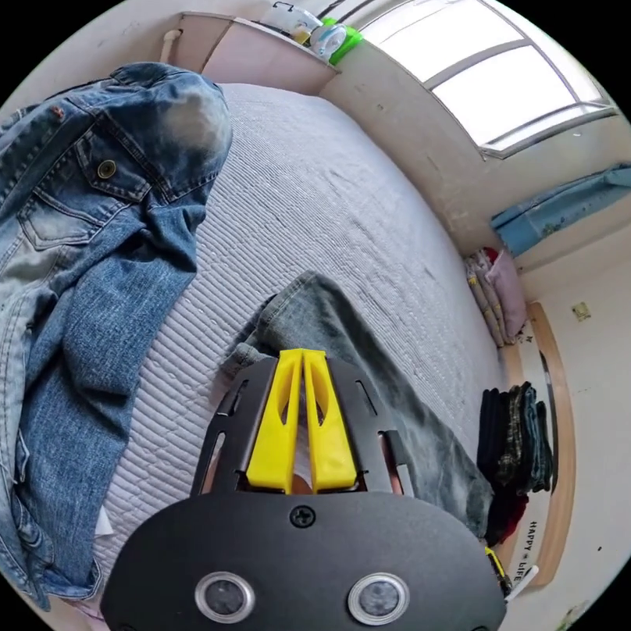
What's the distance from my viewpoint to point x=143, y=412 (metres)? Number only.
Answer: 0.149
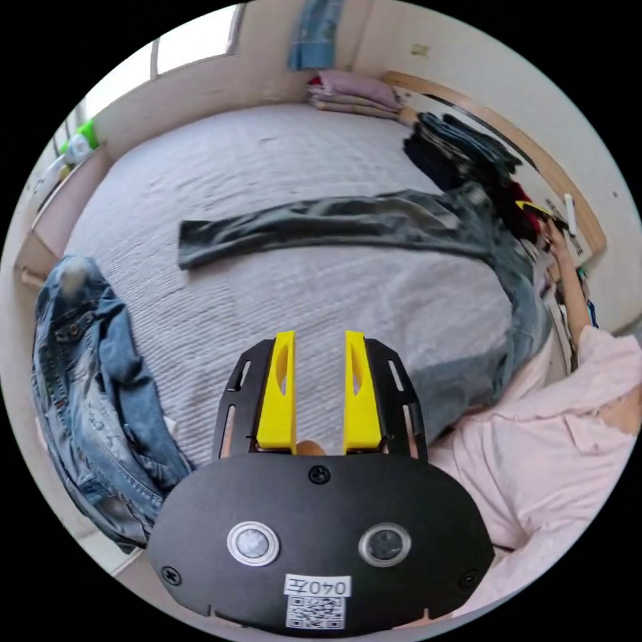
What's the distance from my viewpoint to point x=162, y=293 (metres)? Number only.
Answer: 0.294
